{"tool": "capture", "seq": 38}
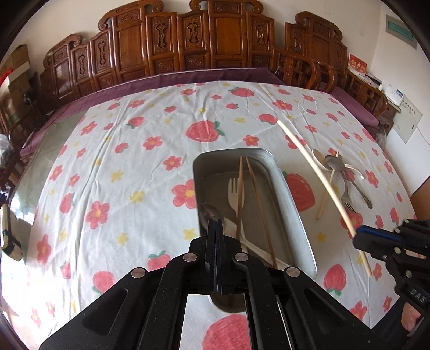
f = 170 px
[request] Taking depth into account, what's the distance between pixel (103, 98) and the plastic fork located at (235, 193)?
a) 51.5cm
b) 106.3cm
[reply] b
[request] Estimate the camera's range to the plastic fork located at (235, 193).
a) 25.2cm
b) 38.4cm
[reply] a
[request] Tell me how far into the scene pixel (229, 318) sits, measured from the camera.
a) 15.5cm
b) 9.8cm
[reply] a
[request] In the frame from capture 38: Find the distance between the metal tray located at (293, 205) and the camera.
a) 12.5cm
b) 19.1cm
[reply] b
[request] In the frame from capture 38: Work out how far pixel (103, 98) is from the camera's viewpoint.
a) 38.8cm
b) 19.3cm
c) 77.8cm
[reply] c
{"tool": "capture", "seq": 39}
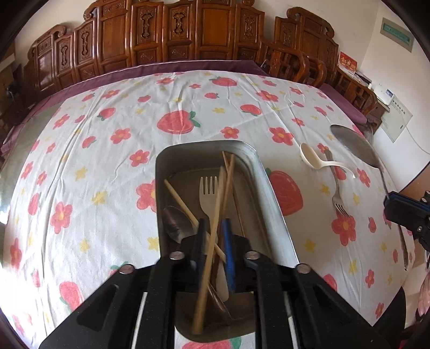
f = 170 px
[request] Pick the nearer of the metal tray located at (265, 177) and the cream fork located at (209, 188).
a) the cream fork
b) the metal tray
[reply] b
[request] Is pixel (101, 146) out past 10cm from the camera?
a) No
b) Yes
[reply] b
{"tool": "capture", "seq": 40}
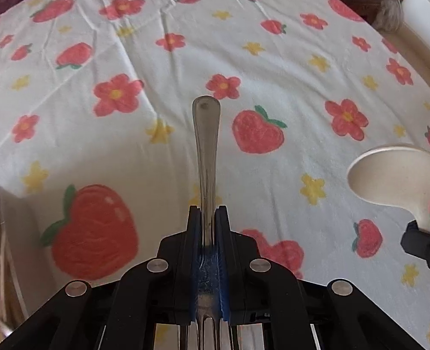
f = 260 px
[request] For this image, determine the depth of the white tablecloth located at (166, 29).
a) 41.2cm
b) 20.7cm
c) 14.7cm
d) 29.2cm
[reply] d
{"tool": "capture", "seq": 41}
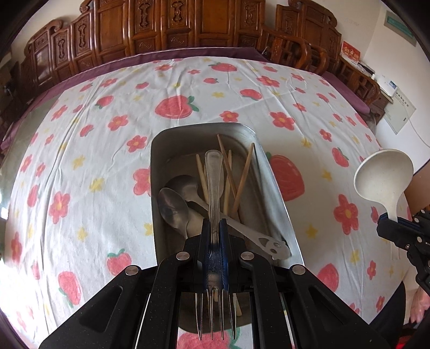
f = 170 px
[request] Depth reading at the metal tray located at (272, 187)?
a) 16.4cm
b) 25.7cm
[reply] a
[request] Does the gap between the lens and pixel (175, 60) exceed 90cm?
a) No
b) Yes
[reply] a
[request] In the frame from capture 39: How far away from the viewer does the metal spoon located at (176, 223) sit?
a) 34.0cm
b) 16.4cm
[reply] b
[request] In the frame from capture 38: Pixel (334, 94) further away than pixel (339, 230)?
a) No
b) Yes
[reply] b
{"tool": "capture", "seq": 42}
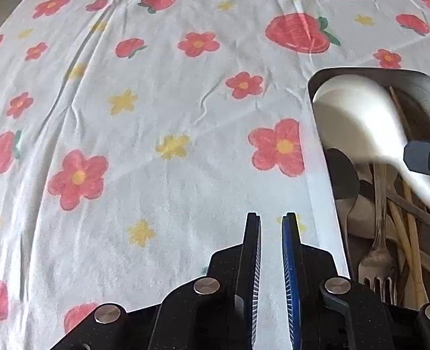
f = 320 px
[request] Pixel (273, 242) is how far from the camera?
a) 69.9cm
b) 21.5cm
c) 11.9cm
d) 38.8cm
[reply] b
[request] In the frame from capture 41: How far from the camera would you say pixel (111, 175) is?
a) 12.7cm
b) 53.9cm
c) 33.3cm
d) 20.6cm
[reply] d
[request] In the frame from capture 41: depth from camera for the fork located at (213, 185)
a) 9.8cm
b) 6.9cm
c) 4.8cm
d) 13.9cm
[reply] d
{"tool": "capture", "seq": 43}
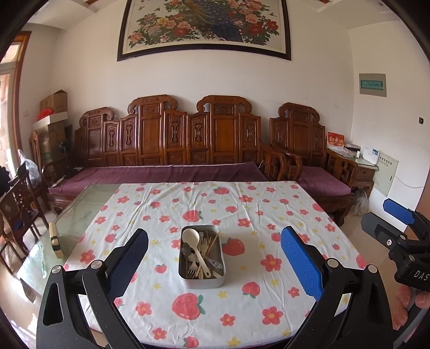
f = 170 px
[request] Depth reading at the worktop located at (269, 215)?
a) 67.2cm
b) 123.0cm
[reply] a
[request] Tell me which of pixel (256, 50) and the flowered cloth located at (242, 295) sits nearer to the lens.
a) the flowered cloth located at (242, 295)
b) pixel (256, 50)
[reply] a
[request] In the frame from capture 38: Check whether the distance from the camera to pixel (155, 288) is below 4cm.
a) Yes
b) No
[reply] b
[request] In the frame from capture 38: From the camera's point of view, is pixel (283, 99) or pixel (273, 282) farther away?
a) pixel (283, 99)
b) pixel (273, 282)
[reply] a
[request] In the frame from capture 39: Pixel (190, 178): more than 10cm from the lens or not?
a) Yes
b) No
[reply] a
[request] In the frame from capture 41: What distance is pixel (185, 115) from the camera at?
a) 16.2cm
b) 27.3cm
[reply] b
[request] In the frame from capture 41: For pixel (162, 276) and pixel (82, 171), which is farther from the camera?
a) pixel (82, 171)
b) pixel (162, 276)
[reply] a
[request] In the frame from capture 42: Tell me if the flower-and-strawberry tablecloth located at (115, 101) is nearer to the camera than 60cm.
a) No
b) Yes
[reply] b
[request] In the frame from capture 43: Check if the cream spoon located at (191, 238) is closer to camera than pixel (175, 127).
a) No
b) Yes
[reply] b
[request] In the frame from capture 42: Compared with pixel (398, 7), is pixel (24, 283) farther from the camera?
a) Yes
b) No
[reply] b
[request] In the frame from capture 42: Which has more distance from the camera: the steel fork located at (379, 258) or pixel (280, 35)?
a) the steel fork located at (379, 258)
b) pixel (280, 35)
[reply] b
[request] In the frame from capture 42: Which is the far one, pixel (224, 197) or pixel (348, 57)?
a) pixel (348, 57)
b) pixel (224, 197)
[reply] a
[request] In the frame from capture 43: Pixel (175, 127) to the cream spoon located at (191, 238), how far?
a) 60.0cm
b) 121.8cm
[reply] b
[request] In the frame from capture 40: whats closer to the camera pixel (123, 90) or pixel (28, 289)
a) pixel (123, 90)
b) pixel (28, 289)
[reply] b
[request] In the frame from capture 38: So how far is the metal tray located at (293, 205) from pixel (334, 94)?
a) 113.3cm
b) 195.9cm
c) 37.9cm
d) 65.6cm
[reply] a
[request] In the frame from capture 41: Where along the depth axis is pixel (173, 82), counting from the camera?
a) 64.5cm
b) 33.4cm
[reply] b
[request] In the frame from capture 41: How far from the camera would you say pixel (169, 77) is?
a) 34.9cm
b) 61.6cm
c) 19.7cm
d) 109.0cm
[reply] a
